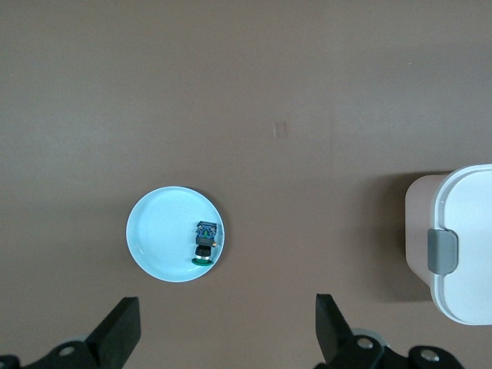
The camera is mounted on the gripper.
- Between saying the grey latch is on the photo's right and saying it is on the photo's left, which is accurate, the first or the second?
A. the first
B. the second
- A. the first
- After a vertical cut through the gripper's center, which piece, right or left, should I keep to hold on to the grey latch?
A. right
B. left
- A. right
